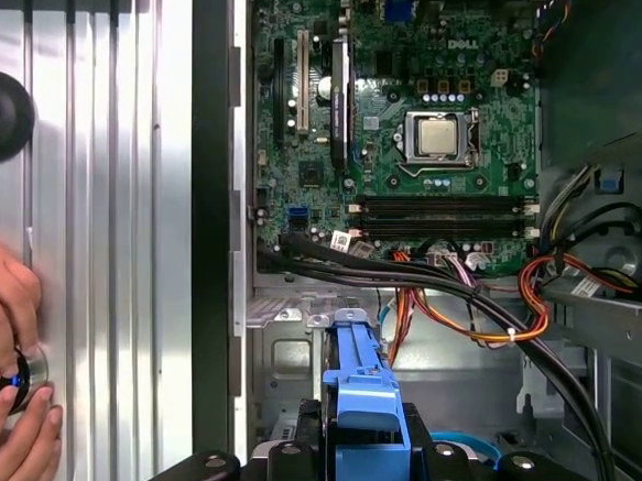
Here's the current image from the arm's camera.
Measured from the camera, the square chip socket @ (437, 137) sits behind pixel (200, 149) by 6 inches.
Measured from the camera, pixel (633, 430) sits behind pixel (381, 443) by 5 inches.
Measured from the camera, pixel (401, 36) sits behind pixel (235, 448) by 6 inches.
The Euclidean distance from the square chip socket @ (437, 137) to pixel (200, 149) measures 9 inches.
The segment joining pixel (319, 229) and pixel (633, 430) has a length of 10 inches.
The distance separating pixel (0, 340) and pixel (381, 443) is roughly 14 inches.
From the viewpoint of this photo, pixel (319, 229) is 15 inches away.
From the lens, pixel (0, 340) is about 14 inches away.
